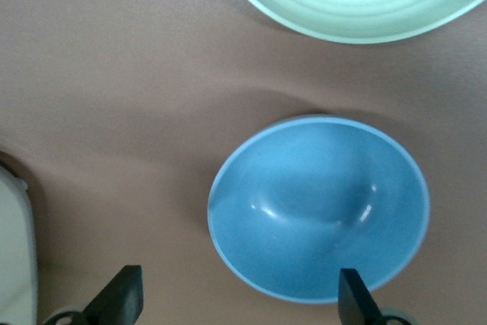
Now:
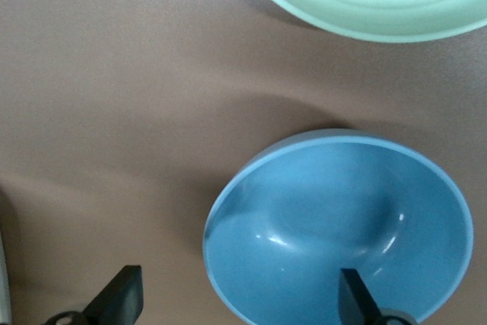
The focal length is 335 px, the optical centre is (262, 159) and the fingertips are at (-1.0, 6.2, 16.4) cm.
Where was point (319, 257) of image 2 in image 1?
[306, 227]
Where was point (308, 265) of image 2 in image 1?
[296, 234]
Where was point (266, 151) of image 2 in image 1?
[257, 133]
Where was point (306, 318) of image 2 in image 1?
[297, 279]
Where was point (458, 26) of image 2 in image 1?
[415, 29]
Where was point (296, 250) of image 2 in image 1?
[286, 221]
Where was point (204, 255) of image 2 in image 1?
[209, 226]
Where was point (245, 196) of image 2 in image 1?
[242, 173]
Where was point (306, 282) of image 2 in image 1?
[295, 248]
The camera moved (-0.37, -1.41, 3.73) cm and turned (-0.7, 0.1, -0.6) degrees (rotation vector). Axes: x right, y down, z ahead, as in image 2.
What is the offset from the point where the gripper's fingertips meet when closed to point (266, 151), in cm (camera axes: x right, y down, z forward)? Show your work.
Same point in image 1: (257, 133)
Lens distortion: small
Corrected for the turn = (257, 133) rotated by (0.7, -0.1, 0.6) degrees = (257, 129)
Disparity in y = 129 - 151 = -22 px
Pixels from centre = 129 - 159 = -30 px
Depth = (focal length × move down - pixels from centre × move ahead) / disparity = (335 × (-1.41) - (-30) × 3.73) / (-22) = (-472.35 - (-111.9)) / (-22) = -360.45 / (-22) = 16.4 cm
Right of the camera = (x - centre x) × depth / focal length = (266 - 262) × 16.4 / 335 = 0.2 cm
Down from the camera = (y - centre y) × depth / focal length = (151 - 159) × 16.4 / 335 = -0.4 cm
From the fingertips = (right, down, depth) - fingertips = (0.2, -0.4, 16.4) - (-1.0, 6.2, 16.4) = (1.2, -6.6, 0.0) cm
Would closing now pinch that exact spot? no
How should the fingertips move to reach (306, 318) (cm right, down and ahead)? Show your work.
Same point in image 1: (297, 279)
Lens distortion: small
Corrected for the turn = (297, 279) rotated by (0.7, -0.1, 0.6) degrees = (295, 275)
Disparity in y = 275 - 318 = -43 px
Pixels from centre = 275 - 159 = 116 px
Depth = (focal length × move down - pixels from centre × move ahead) / disparity = (335 × (-1.41) - 116 × 3.73) / (-43) = (-472.35 - 432.68) / (-43) = -905.03 / (-43) = 21.0 cm
Right of the camera = (x - centre x) × depth / focal length = (306 - 262) × 21.0 / 335 = 2.8 cm
Down from the camera = (y - centre y) × depth / focal length = (318 - 159) × 21.0 / 335 = 10.0 cm
From the fingertips = (right, down, depth) - fingertips = (2.8, 10.0, 21.0) - (-1.0, 6.2, 16.4) = (3.8, 3.8, 4.6) cm
Would closing now pinch that exact spot? no
